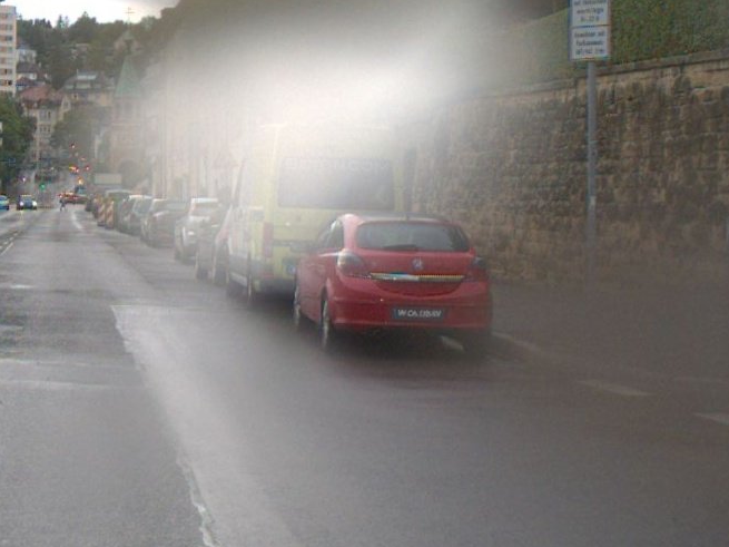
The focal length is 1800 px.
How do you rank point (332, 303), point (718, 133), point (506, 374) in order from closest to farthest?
point (506, 374), point (332, 303), point (718, 133)

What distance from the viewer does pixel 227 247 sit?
28.9 m

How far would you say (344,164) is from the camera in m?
23.9

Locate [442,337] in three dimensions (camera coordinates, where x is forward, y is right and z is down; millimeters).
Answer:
(18159, 753, 599)

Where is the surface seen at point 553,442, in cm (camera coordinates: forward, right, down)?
(1134, 114, 98)

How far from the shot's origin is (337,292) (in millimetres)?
18415

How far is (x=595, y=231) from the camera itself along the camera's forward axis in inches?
1035

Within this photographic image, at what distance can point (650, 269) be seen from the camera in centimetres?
2401

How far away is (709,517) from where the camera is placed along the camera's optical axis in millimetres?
8614

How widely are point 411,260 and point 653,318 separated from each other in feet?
11.6

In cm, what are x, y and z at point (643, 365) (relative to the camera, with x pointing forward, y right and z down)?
(1666, 247, 77)

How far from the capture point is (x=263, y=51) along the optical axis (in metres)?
68.0

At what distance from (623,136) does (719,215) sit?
402 centimetres

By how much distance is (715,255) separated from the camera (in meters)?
21.7

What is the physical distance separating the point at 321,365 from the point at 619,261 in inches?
371

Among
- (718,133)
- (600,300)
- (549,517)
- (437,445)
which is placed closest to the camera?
(549,517)

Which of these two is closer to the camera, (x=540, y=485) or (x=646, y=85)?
(x=540, y=485)

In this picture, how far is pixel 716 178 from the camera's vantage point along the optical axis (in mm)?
21917

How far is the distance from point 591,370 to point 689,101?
7.05m

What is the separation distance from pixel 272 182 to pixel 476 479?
561 inches

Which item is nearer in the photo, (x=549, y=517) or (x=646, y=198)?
(x=549, y=517)

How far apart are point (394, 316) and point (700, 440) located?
6.91 meters

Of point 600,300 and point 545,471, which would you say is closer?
point 545,471
